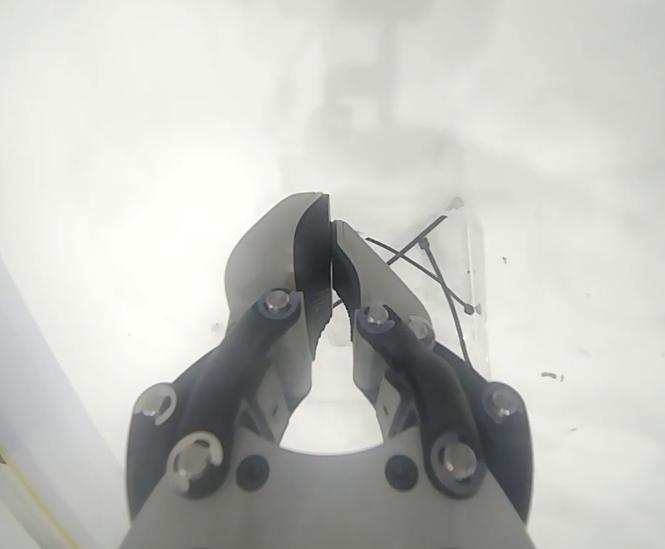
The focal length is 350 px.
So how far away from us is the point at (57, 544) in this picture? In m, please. 2.611 m.
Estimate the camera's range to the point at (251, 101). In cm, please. 16.7 cm.
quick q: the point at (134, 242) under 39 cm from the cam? Yes.
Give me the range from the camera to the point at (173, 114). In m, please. 0.180 m.
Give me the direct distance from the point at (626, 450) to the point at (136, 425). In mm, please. 267 mm.
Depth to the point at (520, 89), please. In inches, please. 5.4 in.
